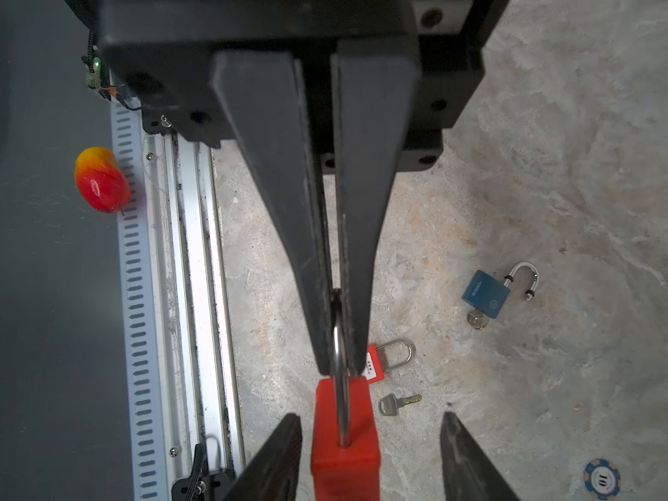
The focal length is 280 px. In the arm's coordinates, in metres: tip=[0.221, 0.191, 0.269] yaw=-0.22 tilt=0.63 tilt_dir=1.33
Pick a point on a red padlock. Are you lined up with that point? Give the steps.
Red padlock: at (345, 434)
Going straight down, the gripper lands at: (359, 431)
Error right in the picture ≈ -0.004 m
Error up in the picture ≈ 0.003 m
Picture right, in the arm's axes = (cos(yaw), sin(yaw)) = (cos(-0.22), sin(-0.22)) = (0.976, -0.218)
Picture up, in the arm's axes = (-sin(yaw), cos(yaw)) = (0.218, 0.976)
Move = error right × picture right + error up × picture up = -0.004 × (0.976, -0.218) + 0.003 × (0.218, 0.976) = (-0.003, 0.004) m
New position = tip + move = (0.221, 0.191) + (-0.003, 0.004) = (0.218, 0.195) m
Distance to move = √((-0.003)² + 0.004²) = 0.005 m
Lined up (within 0.02 m)? 0.005 < 0.02, so yes
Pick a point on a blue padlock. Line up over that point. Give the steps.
Blue padlock: at (486, 294)
Going straight down, the gripper lands at: (359, 431)
Error right in the picture ≈ 0.156 m
Error up in the picture ≈ 0.062 m
Picture right, in the arm's axes = (cos(yaw), sin(yaw)) = (cos(-0.22), sin(-0.22)) = (0.976, -0.218)
Picture up, in the arm's axes = (-sin(yaw), cos(yaw)) = (0.218, 0.976)
Move = error right × picture right + error up × picture up = 0.156 × (0.976, -0.218) + 0.062 × (0.218, 0.976) = (0.166, 0.027) m
New position = tip + move = (0.221, 0.191) + (0.166, 0.027) = (0.387, 0.218) m
Distance to move = √(0.166² + 0.027²) = 0.168 m
Lined up to begin with (within 0.02 m)? 0.168 ≥ 0.02, so no
